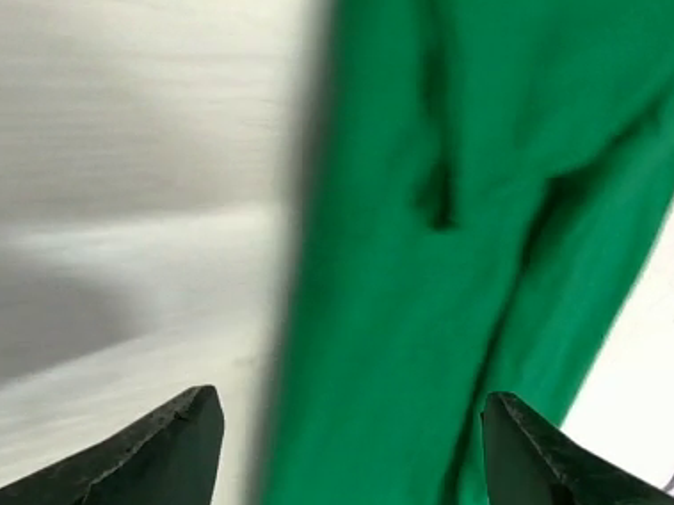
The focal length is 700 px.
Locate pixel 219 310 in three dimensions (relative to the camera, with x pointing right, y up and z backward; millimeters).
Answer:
(-28, -14, -171)

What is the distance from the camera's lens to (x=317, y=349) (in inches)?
7.45

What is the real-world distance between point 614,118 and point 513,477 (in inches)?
5.35

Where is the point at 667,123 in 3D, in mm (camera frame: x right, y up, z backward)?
(107, 42, -225)

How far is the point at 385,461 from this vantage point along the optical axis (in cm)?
25.5

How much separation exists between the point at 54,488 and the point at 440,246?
132 mm

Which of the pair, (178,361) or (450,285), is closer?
(178,361)

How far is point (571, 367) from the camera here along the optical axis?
1.112 ft

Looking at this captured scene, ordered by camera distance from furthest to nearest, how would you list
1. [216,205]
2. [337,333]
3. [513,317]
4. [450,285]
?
[513,317] → [450,285] → [337,333] → [216,205]

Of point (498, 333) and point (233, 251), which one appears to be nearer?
point (233, 251)

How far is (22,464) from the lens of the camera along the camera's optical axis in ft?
0.507

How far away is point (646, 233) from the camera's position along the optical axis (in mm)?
305

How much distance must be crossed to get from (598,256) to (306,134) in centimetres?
16.9

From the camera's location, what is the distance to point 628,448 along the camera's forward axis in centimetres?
55.4

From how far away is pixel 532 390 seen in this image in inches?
12.48

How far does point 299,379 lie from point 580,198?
11.2 cm

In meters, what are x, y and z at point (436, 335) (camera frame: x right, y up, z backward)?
(0.033, -0.027, -0.227)

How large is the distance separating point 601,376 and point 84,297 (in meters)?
0.338

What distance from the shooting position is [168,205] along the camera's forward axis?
0.484 feet

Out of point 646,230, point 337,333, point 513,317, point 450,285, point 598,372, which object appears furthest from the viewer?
point 598,372

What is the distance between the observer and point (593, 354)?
34.4cm

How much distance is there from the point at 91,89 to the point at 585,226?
6.74 inches

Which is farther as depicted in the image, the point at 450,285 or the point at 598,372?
the point at 598,372
